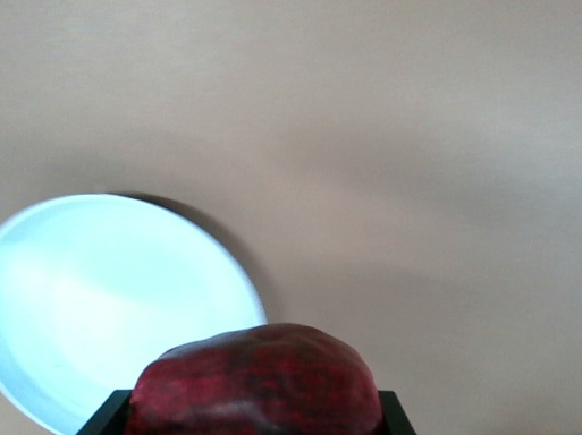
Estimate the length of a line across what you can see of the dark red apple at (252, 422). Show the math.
True size ~ 7.7 cm
Edge pixels: (128, 422), (381, 422)
Size in pixels = 381 - 128 = 253 px
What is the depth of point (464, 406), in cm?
33.3
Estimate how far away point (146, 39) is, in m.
0.250
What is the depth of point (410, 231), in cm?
28.6
